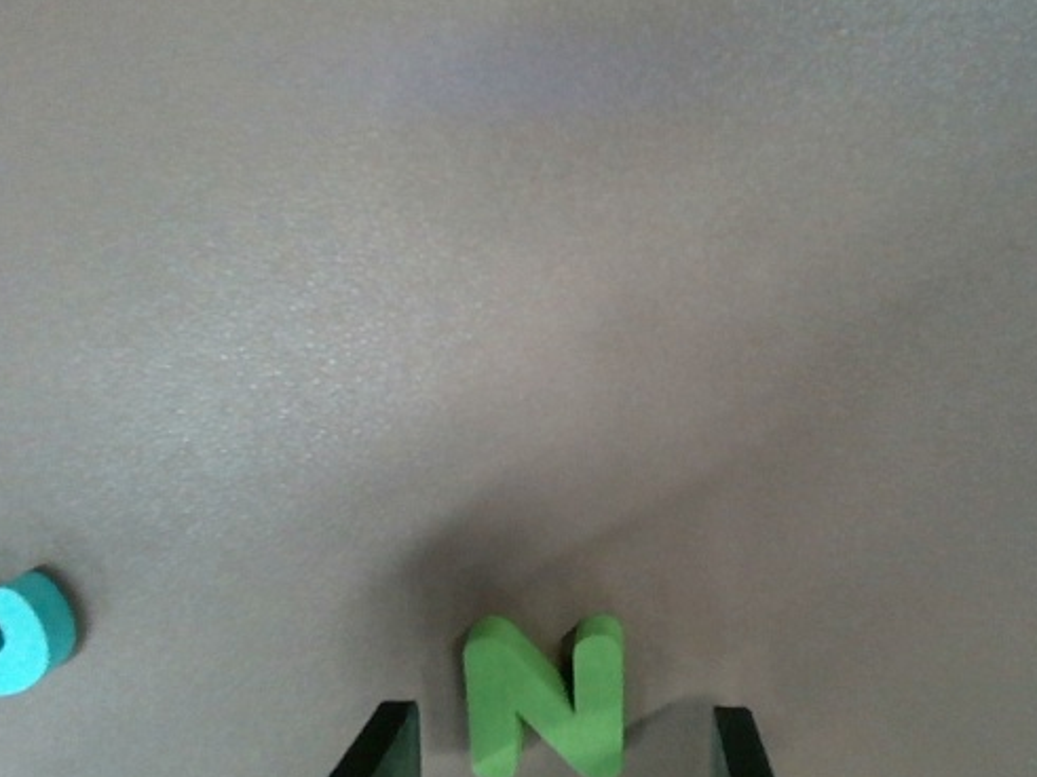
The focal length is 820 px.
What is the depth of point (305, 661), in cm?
16.2
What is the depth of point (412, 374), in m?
0.146
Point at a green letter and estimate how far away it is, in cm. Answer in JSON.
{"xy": [516, 687], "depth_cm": 15.5}
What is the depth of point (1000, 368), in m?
0.146
